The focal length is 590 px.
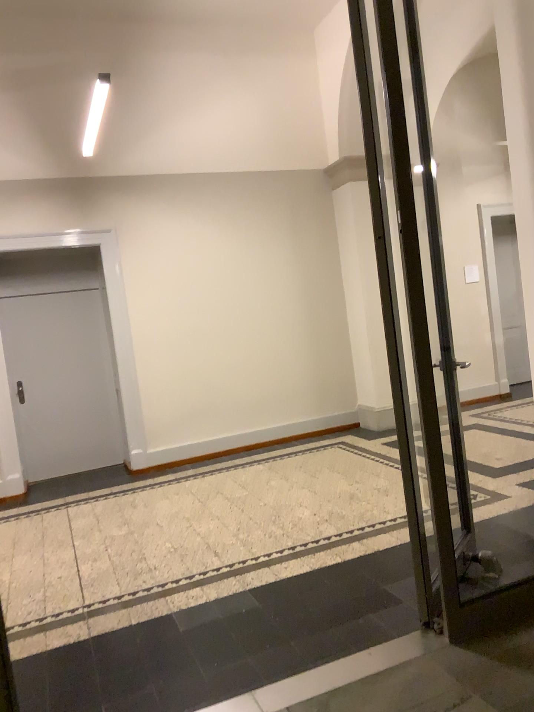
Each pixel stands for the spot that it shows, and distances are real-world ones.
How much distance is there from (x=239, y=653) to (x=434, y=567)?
91cm

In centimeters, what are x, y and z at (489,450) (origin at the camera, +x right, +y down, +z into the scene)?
(186, 85, 494)

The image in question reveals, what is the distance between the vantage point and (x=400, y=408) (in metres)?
2.54

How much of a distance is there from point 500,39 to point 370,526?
2.88m

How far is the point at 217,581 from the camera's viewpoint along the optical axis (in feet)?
10.8

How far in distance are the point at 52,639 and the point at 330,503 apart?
6.97 feet

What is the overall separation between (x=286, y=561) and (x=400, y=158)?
2.32 m

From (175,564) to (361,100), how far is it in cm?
278

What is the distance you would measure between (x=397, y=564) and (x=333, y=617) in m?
0.63

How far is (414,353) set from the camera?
2469 millimetres

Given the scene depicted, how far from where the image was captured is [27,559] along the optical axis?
3963 mm

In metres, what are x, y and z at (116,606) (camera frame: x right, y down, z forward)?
(-0.79, 1.37, 3.14)

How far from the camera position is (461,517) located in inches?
97.4

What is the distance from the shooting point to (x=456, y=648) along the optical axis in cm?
238

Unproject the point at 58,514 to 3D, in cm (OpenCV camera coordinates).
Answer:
(-172, 138, 492)

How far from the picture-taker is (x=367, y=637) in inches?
100

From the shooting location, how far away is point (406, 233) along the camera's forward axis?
2.38 meters

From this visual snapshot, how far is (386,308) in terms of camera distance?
248 centimetres
